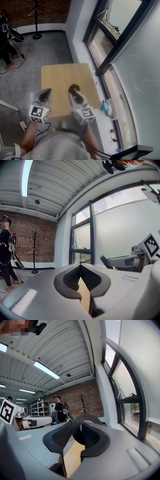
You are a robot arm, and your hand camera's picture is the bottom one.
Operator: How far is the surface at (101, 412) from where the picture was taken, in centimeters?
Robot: Roughly 239.6 cm.
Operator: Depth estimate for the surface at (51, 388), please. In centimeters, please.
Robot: Roughly 352.6 cm from the viewpoint.
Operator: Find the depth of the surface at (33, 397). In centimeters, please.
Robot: 396.6 cm or so.
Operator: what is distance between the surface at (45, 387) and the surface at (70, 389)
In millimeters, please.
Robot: The distance is about 2104 mm.
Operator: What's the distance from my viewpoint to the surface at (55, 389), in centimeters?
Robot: Depth: 303.4 cm.
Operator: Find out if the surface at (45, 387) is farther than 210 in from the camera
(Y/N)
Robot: N
